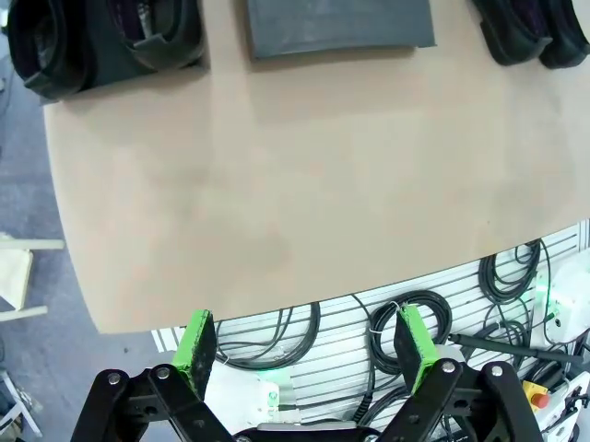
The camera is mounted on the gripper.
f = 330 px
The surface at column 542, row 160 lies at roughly 42.9 cm from the camera.
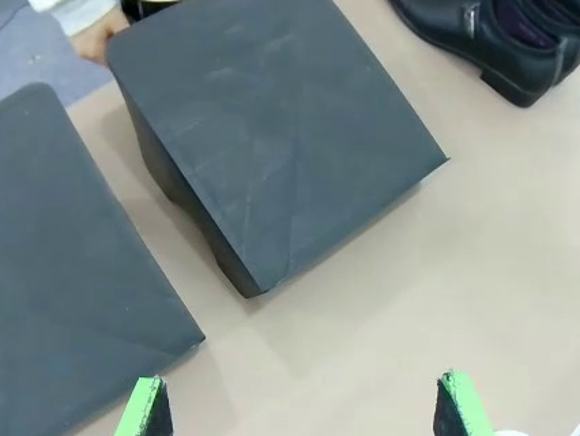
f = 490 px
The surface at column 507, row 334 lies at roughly 44.1 cm from the camera.
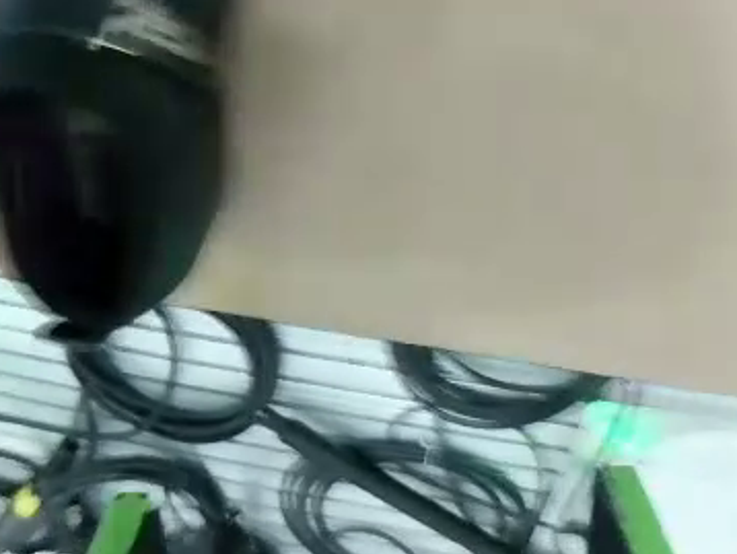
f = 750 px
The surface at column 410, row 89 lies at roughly 29.3 cm from the camera.
